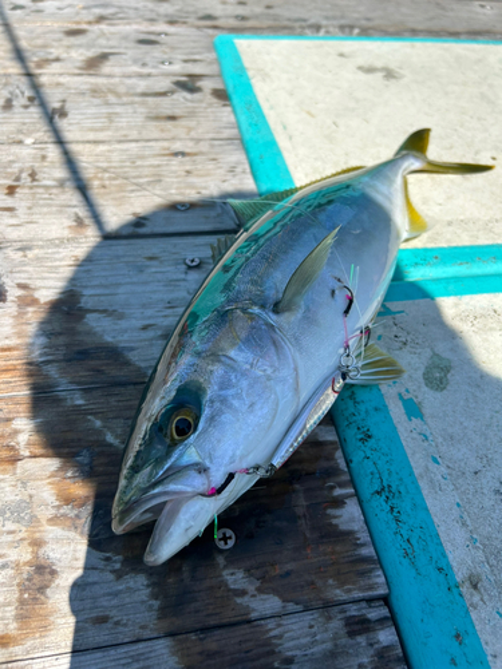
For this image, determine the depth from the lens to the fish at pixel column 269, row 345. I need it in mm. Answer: Approximately 642 mm.
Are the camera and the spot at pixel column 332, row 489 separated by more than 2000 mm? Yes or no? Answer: No.
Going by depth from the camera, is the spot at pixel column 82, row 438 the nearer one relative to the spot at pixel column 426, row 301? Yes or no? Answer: Yes.
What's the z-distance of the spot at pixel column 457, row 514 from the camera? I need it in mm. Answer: Approximately 694 mm.
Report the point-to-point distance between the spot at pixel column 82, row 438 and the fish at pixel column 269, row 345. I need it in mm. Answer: Approximately 254 mm.
